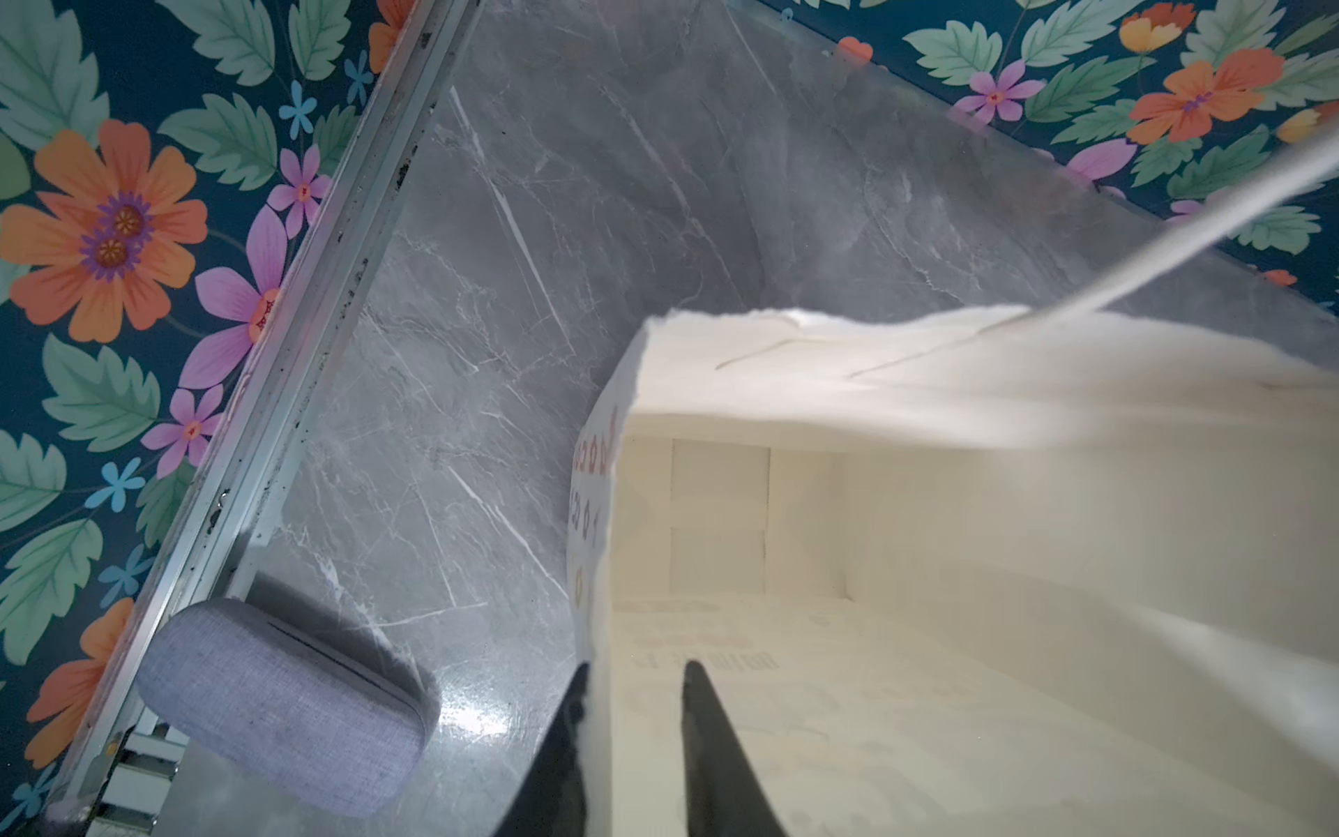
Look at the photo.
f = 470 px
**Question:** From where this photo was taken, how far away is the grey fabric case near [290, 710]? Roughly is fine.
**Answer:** Its depth is about 26 centimeters.

